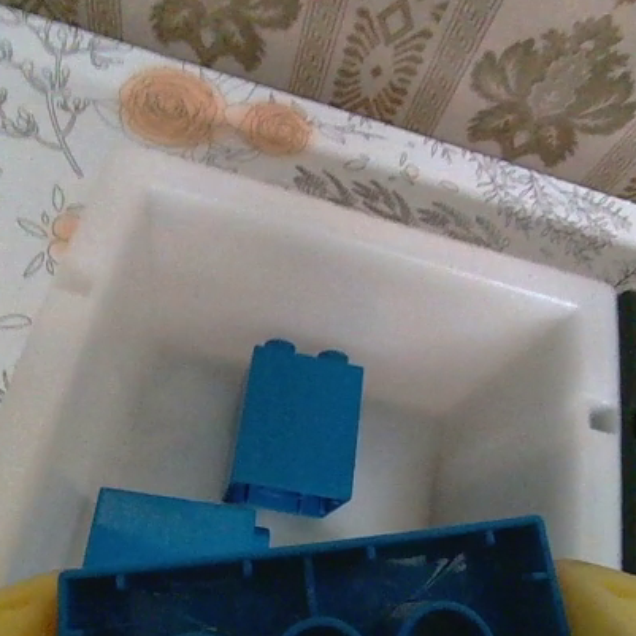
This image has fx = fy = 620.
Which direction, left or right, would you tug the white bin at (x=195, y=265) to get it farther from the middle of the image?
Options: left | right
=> left
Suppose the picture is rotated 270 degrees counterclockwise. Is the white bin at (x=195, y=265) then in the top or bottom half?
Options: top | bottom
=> top
